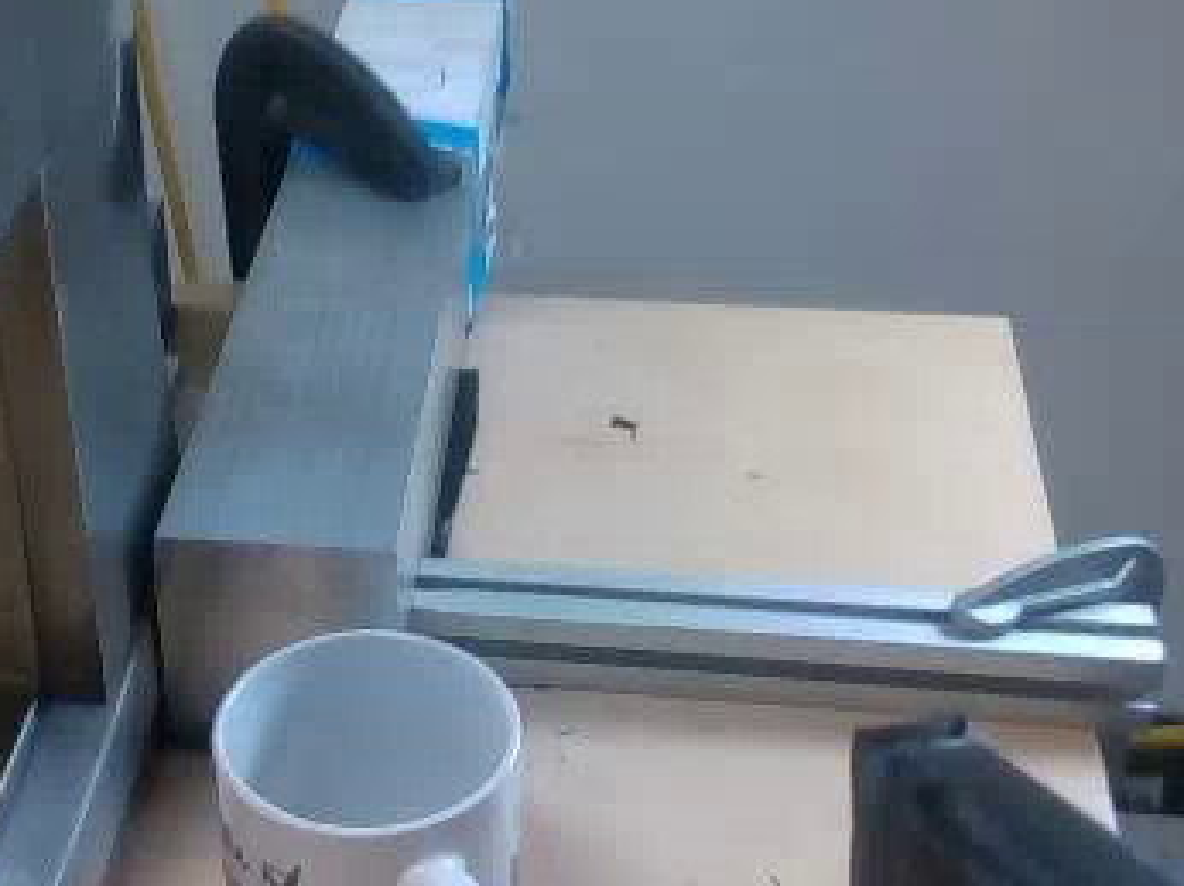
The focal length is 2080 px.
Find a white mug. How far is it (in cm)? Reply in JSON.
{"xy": [367, 747], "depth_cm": 59.2}
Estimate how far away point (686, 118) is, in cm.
139.4
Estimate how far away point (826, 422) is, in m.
0.819
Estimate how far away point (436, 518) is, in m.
0.762
